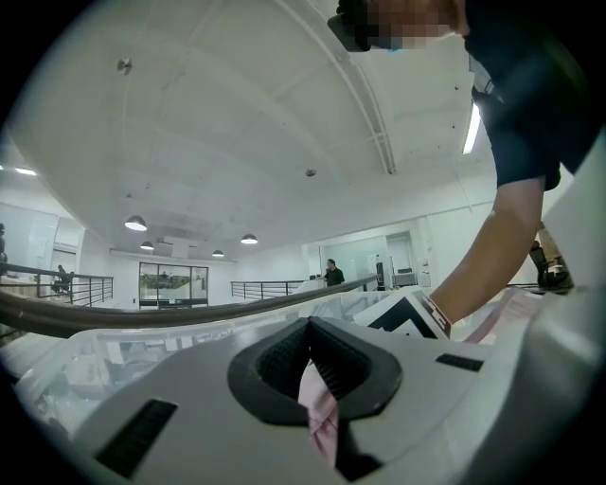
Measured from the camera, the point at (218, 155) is 2.50 meters away.
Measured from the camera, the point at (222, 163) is 2.73 meters away.
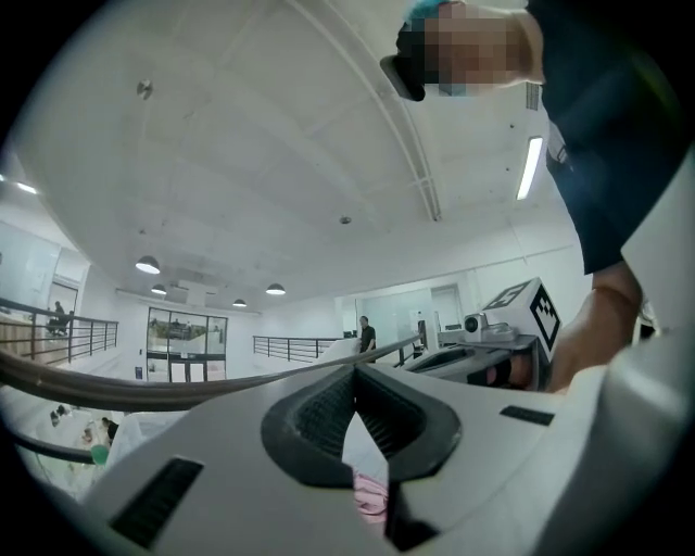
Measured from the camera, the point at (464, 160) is 1.93 meters away.
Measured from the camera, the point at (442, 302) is 6.15 meters away.
